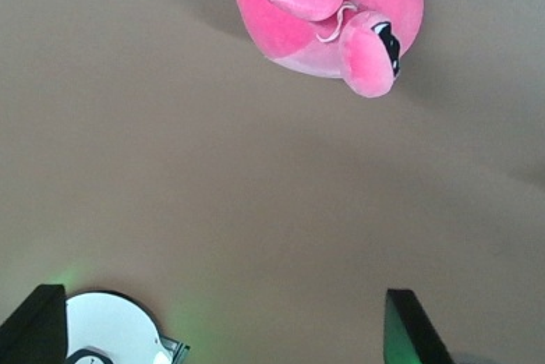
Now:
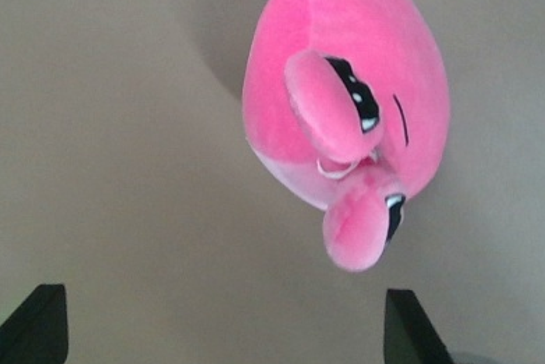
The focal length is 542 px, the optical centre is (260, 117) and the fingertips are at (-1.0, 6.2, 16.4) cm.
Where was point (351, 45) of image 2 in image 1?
out of view
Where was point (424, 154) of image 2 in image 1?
out of view
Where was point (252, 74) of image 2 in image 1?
[243, 5]
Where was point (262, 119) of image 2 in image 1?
[264, 30]
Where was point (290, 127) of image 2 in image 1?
[284, 21]
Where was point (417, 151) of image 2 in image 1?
out of view
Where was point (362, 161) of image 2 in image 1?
[344, 13]
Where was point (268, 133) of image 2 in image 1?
[274, 38]
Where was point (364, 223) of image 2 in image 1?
[365, 54]
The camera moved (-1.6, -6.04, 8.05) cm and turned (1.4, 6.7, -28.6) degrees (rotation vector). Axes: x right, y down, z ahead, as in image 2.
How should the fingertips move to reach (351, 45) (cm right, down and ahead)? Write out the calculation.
Match in image 1: out of view, so can't triangulate
Depth by eye ~ 31.9 cm
Right of the camera = (x - centre x) * depth / focal length = (351 - 260) * 31.9 / 542 = 5.4 cm
Down from the camera = (y - centre y) * depth / focal length = (45 - 117) * 31.9 / 542 = -4.2 cm
From the fingertips = (right, down, depth) - fingertips = (5.4, -4.2, 31.9) - (-1.0, 6.2, 16.4) = (6.4, -10.4, 15.5) cm
Between the fingers? no
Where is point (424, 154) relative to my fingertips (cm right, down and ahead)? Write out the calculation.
Match in image 1: out of view, so can't triangulate
Depth by eye ~ 34.7 cm
Right of the camera = (x - centre x) * depth / focal length = (424 - 260) * 34.7 / 542 = 10.5 cm
Down from the camera = (y - centre y) * depth / focal length = (154 - 117) * 34.7 / 542 = 2.4 cm
From the fingertips = (right, down, depth) - fingertips = (10.5, 2.4, 34.7) - (-1.0, 6.2, 16.4) = (11.5, -3.8, 18.3) cm
Between the fingers? no
